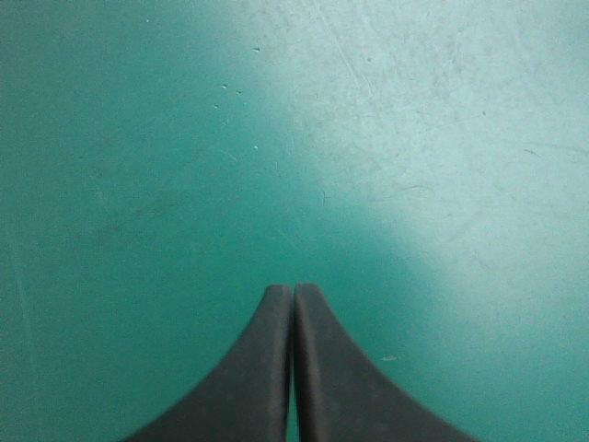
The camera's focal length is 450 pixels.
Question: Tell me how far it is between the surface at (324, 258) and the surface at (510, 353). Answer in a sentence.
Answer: My estimate is 4.2 inches.

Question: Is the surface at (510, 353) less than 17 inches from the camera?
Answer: yep

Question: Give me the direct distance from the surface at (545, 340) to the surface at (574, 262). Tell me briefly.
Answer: Looks like 1.7 inches.

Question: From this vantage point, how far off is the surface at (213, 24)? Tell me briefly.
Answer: 11.1 inches or so.

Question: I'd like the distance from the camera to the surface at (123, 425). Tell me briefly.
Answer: Close to 11.1 inches.

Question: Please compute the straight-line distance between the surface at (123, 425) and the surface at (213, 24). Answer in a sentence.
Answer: I get 10.0 inches.

